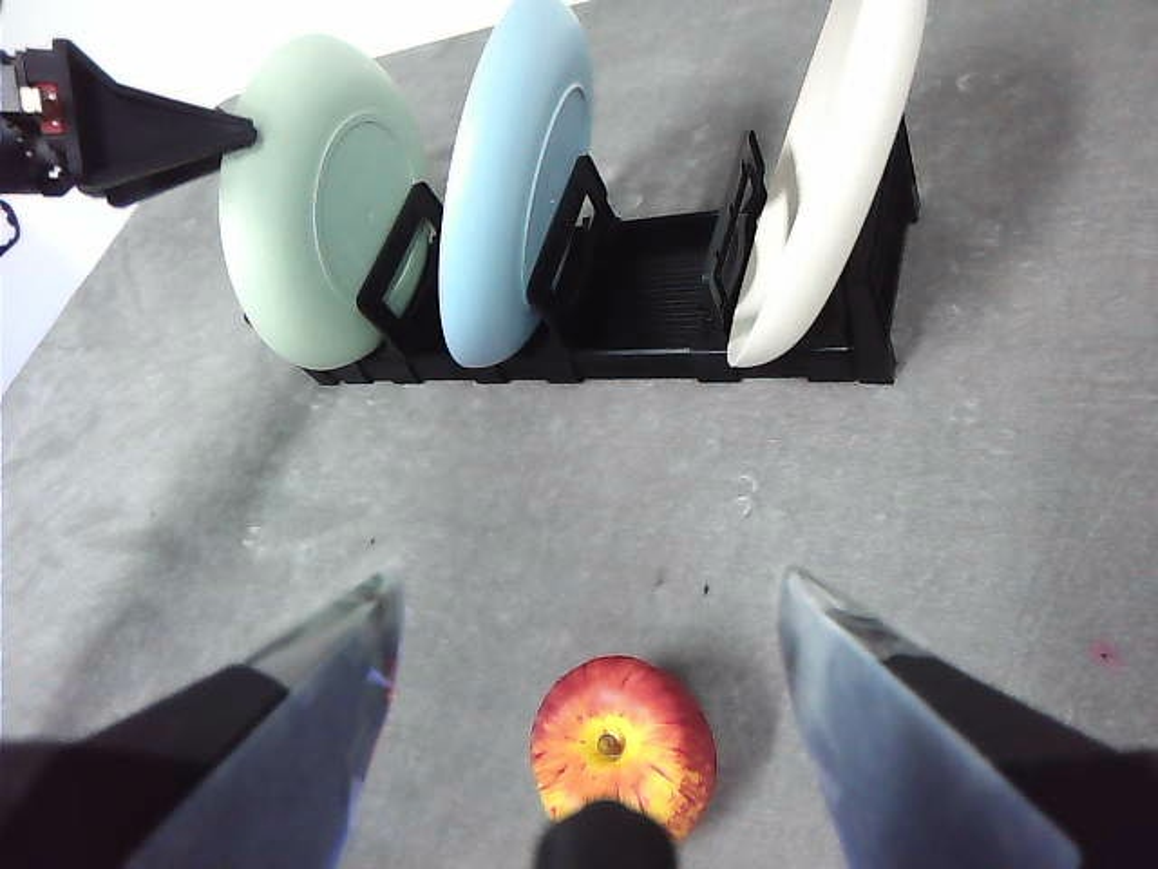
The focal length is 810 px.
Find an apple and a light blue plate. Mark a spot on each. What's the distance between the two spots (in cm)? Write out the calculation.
Apple: pixel (621, 732), depth ≈ 30.5 cm
Light blue plate: pixel (525, 127), depth ≈ 36.2 cm
Difference across the image ≈ 25.0 cm
Depth difference = 36.2 - 30.5 = 5.7 cm
Distance = √(difference across the image² + depth difference²) = √(25.0² + 5.7²) = 25.6 cm
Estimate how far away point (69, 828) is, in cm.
5.7
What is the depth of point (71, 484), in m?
0.666
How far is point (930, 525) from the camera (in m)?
0.355
